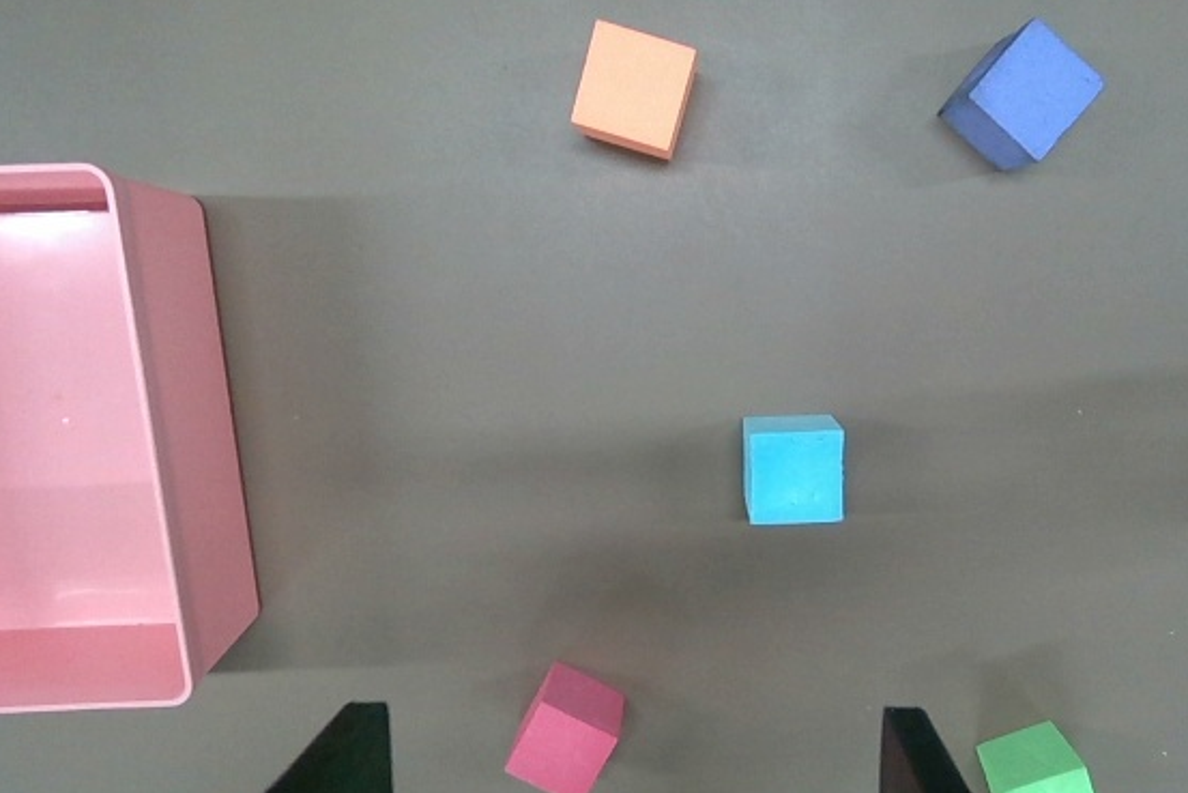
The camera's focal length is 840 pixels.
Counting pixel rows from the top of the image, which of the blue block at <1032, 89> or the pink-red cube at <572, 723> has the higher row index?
The pink-red cube
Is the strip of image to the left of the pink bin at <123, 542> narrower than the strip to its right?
Yes
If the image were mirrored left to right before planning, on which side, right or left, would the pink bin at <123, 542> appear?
Right
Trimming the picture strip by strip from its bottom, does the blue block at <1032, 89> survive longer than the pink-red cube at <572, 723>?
Yes
